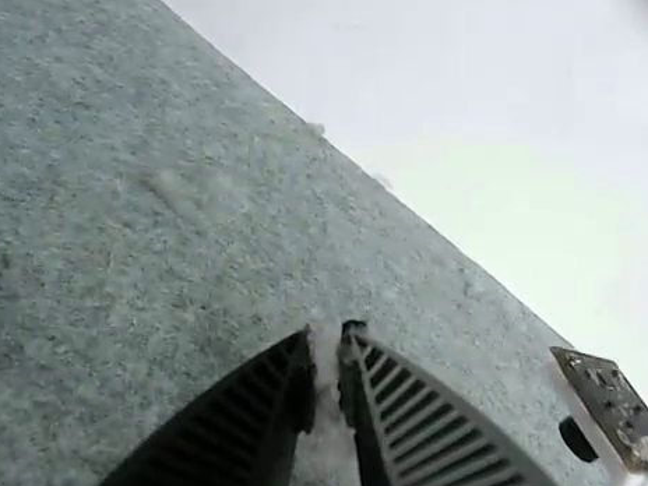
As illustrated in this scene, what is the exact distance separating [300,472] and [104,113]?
204mm

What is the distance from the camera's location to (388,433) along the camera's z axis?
0.102 meters

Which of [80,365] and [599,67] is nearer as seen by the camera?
[80,365]

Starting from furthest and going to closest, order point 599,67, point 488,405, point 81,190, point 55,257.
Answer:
point 599,67, point 488,405, point 81,190, point 55,257

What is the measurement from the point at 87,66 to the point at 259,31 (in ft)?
0.462

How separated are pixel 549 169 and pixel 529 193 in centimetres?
2.3

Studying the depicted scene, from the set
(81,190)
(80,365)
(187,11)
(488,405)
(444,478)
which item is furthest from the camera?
(187,11)

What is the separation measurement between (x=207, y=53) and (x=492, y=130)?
0.683 ft

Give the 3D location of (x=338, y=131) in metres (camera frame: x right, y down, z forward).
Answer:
(0.011, -0.083, 0.475)

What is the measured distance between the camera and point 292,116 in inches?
18.24

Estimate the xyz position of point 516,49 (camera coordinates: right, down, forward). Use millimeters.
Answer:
(129, -129, 421)

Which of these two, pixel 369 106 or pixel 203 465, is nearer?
pixel 203 465

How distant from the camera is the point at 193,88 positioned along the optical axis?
402 millimetres

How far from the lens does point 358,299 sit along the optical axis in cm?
36.5

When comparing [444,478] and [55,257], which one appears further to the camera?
[55,257]

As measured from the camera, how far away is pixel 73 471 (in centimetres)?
20.0

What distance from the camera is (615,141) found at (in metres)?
0.438

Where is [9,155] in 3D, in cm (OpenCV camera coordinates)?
(-13.2, -3.6, 27.2)

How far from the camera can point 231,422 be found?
10.3 centimetres

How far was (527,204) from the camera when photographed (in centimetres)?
47.5

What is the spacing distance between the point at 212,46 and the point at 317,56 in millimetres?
75

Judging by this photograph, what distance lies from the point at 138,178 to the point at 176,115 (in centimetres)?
7.1

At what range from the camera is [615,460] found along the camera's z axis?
0.186 m
